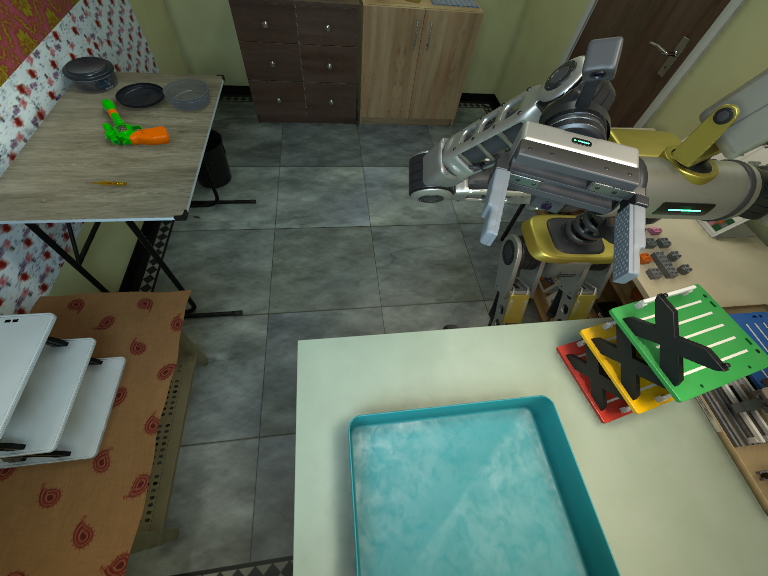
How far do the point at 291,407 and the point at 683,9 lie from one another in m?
2.472

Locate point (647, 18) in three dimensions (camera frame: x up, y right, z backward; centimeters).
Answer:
(131.5, 128.5, -158.4)

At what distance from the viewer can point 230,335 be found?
64.05 inches

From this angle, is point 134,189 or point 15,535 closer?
point 15,535

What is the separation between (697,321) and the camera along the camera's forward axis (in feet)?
2.262

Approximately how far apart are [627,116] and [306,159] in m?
1.989

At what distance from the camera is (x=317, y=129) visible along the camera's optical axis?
262.3 centimetres

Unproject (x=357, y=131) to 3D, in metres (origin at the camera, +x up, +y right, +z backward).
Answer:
(1.281, -0.217, -2.658)

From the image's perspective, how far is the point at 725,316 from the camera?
0.703m

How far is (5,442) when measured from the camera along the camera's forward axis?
2.584 ft

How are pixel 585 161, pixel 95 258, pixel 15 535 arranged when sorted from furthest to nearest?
pixel 95 258, pixel 15 535, pixel 585 161

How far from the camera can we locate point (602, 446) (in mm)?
752

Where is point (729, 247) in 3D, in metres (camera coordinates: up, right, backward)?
(0.144, 1.232, -1.158)

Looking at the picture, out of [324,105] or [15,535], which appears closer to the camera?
[15,535]

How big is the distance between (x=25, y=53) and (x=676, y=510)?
2411 millimetres

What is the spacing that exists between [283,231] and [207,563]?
62.56 inches

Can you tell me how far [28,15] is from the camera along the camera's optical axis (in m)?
1.212

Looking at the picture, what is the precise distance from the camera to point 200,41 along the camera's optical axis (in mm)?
2454

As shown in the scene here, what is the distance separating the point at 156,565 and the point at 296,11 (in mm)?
2853

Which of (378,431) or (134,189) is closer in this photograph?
(378,431)

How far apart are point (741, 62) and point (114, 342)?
8.219ft

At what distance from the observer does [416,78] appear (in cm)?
242.8

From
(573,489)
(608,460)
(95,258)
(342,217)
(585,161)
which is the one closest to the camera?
(585,161)
